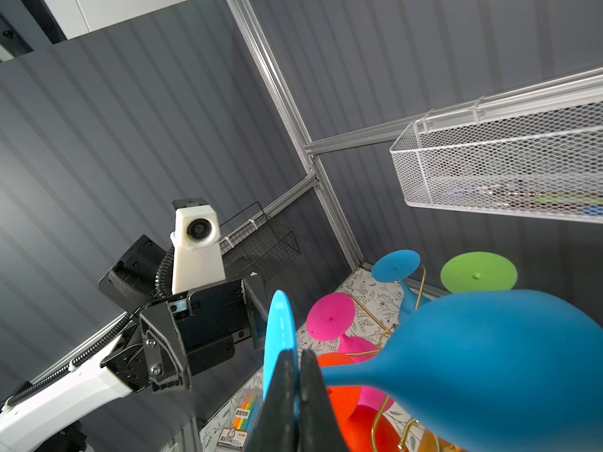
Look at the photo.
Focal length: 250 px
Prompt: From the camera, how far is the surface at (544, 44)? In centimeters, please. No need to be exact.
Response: 32 centimeters

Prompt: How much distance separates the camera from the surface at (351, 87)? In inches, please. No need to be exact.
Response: 23 inches

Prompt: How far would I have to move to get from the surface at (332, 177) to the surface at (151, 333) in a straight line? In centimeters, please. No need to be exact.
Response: 75 centimeters

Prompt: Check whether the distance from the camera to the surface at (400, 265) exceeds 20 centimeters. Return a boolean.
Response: true

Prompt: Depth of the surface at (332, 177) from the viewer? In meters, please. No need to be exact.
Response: 0.87 meters

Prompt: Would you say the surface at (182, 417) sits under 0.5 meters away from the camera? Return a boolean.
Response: false

